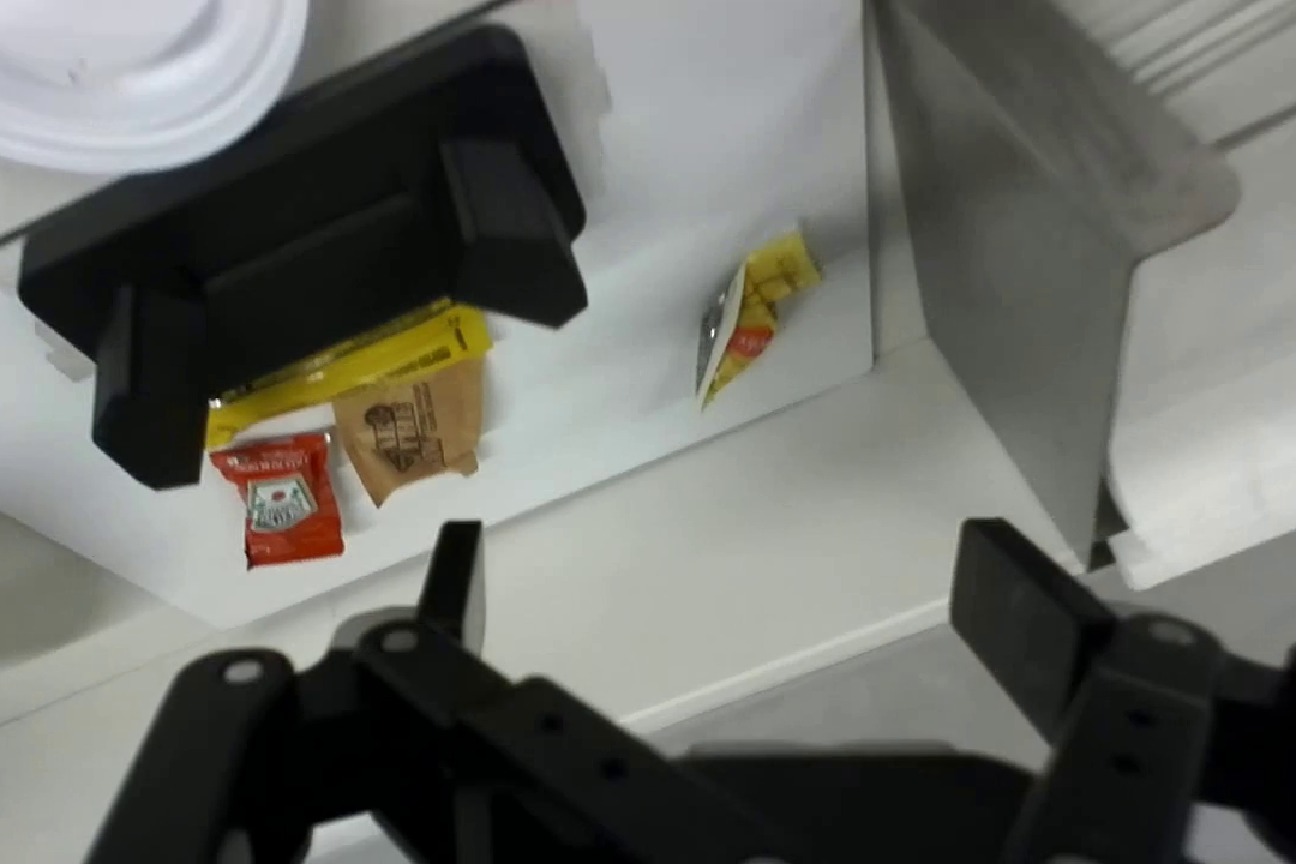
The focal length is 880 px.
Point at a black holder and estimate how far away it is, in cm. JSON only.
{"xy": [315, 229], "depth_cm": 21.9}
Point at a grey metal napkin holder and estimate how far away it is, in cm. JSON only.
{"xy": [1023, 240], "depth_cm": 20.7}
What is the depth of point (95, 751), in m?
0.382
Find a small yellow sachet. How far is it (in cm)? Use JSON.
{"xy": [777, 289], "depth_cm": 27.9}
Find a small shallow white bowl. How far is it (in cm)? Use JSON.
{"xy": [132, 138], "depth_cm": 19.6}
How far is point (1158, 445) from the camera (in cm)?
23.1
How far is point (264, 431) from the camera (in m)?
0.286
